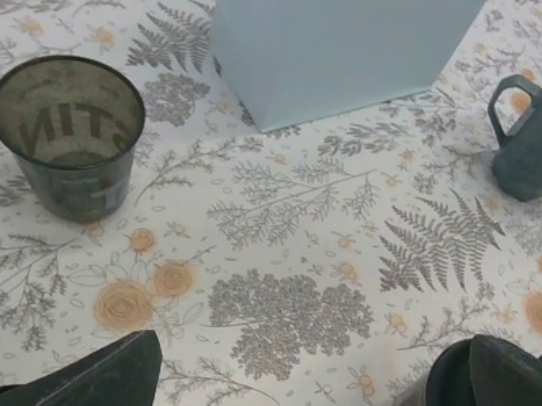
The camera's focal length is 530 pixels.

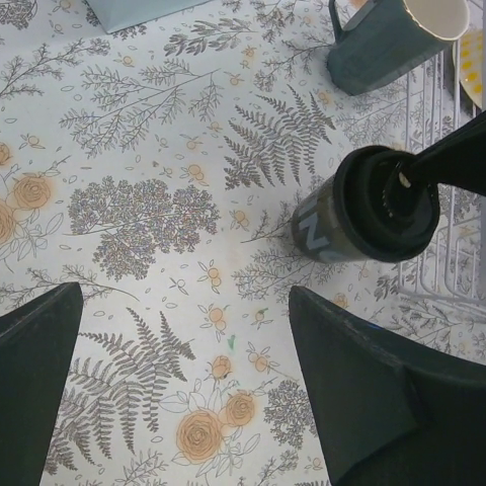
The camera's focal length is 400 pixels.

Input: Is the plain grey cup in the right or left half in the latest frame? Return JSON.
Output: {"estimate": "right"}
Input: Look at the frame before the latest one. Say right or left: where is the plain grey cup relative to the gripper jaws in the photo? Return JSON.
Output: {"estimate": "left"}
